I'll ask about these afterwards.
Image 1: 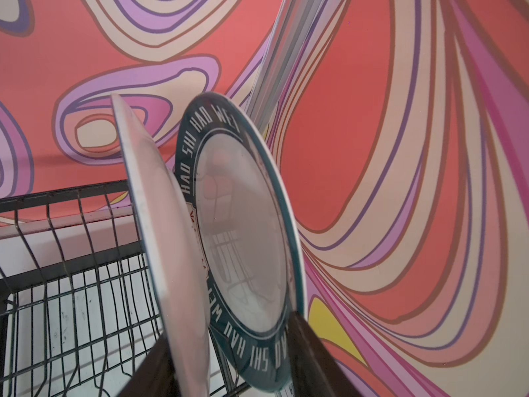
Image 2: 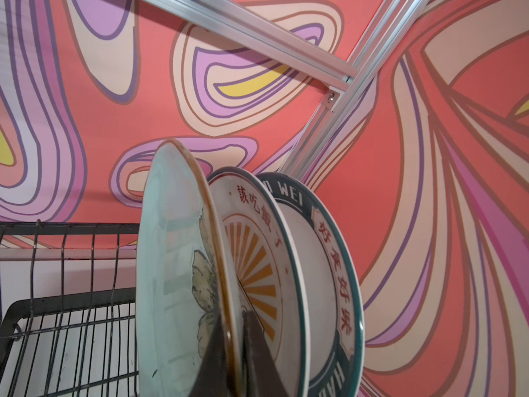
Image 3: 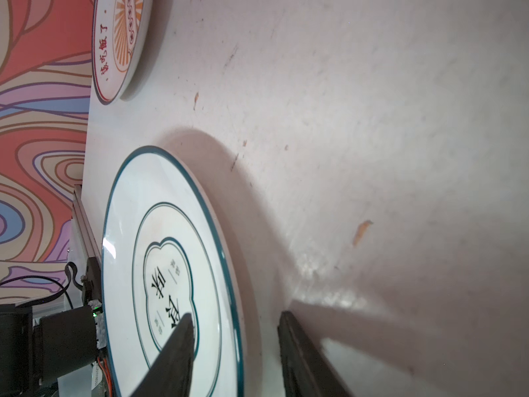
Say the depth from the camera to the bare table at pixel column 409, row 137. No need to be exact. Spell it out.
Seven centimetres
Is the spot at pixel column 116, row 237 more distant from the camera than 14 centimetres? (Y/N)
Y
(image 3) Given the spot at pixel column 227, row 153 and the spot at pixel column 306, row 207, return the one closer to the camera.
The spot at pixel column 306, row 207
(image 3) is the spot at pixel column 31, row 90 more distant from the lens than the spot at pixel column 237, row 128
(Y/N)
Y
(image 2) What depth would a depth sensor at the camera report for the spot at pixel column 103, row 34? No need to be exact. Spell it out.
Twenty-three centimetres
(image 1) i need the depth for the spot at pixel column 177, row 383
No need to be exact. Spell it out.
Seven centimetres
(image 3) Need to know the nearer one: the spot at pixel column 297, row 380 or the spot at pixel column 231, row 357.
The spot at pixel column 297, row 380
